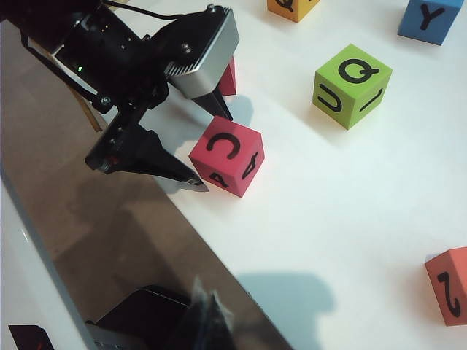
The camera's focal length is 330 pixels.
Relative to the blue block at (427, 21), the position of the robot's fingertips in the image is lower.
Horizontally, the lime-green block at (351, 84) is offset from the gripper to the right.
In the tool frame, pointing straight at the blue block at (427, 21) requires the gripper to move up.
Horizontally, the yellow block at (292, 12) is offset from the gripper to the right.
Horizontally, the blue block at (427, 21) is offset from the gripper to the right.
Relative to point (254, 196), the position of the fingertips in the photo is lower.
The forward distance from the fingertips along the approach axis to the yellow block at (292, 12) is 40.4 centimeters.
